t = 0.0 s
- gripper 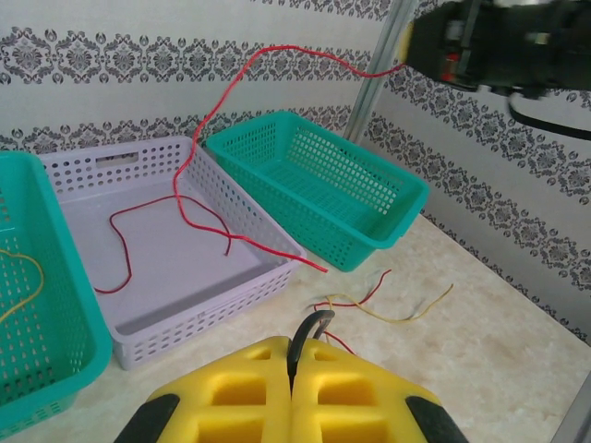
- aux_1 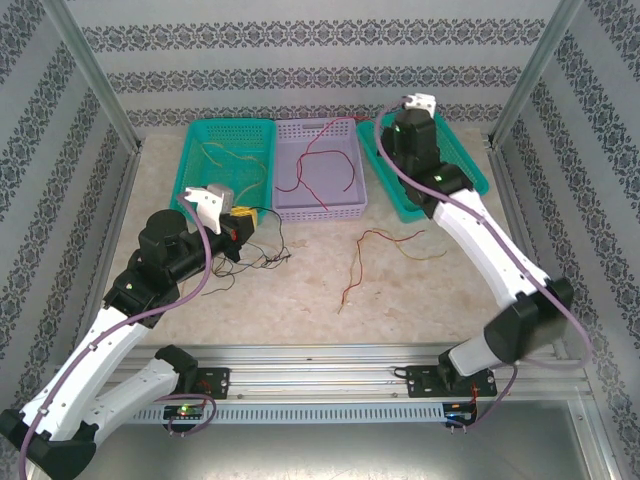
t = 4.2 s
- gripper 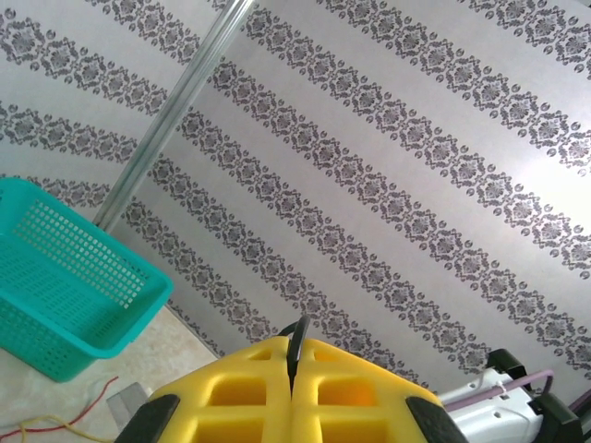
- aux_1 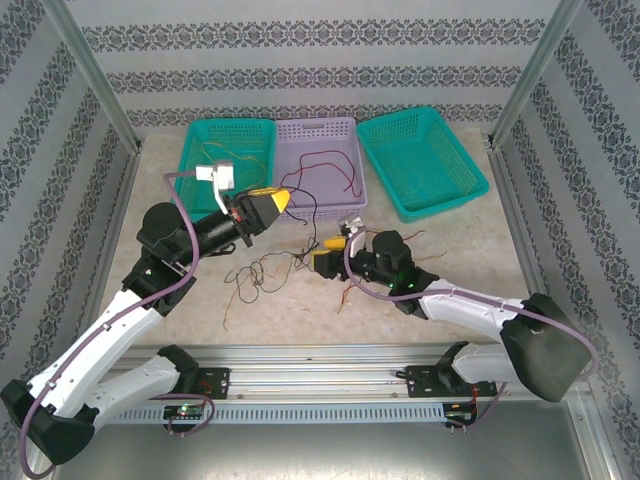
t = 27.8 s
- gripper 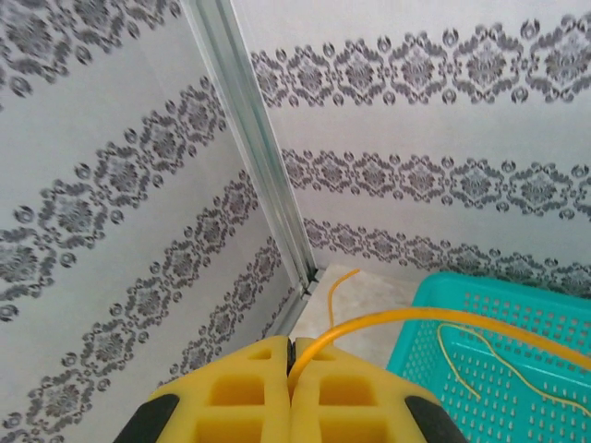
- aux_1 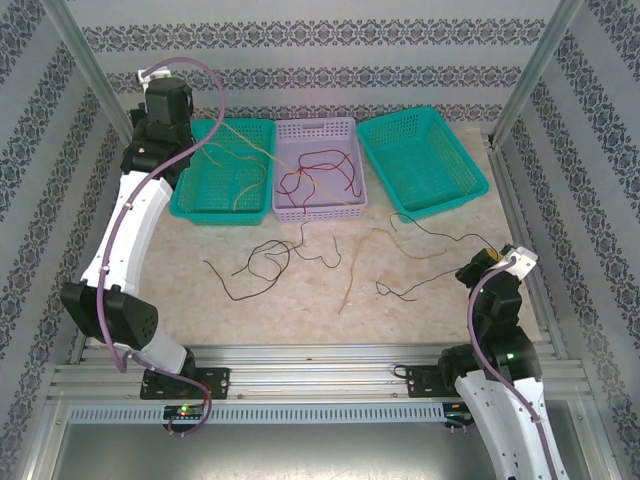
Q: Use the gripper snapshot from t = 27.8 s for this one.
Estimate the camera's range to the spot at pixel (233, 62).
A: 42.3 centimeters.
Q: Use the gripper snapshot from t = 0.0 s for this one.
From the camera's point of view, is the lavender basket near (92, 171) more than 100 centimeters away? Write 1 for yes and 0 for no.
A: 0
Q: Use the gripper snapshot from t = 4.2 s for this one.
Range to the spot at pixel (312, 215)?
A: 77.1 centimeters.
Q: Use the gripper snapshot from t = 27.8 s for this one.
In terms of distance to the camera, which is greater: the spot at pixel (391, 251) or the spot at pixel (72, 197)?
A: The spot at pixel (391, 251).
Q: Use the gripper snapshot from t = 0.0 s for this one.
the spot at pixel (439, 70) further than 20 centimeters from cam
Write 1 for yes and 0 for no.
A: 1
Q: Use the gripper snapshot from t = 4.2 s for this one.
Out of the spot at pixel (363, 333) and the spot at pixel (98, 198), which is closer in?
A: The spot at pixel (363, 333).
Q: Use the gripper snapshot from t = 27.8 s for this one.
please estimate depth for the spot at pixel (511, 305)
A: 41.2 centimeters.
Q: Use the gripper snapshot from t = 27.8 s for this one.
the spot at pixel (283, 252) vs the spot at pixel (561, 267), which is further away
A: The spot at pixel (283, 252).
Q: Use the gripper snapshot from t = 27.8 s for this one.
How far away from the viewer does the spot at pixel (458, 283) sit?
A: 43.4 centimeters.
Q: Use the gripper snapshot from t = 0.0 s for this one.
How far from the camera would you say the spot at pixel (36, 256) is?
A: 45.7 centimeters.
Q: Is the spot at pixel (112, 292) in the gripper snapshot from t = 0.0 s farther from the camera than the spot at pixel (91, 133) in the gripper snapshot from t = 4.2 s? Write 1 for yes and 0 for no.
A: 0
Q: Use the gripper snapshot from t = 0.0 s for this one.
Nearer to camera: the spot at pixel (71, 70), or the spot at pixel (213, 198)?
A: The spot at pixel (71, 70).
